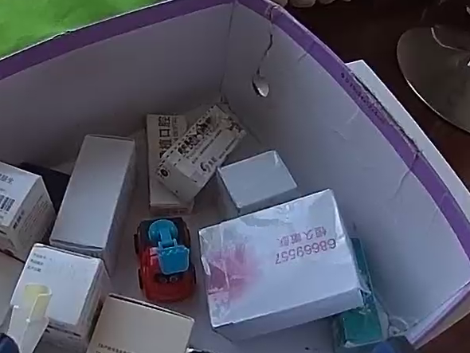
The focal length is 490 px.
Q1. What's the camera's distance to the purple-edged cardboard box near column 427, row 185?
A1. Around 24.1 cm.

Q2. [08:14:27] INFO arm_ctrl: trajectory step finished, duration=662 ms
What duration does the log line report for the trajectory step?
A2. The log reports a duration of 662 ms.

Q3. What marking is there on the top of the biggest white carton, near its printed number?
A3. A blotchy pink smudge

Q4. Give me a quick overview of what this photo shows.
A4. An open box with white inner walls and a purple rim holds several small cartons, most of them white. A red and blue toy vehicle sits among them. There is a bright green area at the top left and a dark surface with a shiny round object at the top right.

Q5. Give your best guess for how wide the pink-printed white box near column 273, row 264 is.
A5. Around 8.8 cm.

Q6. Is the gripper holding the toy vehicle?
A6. No, it's resting in the box

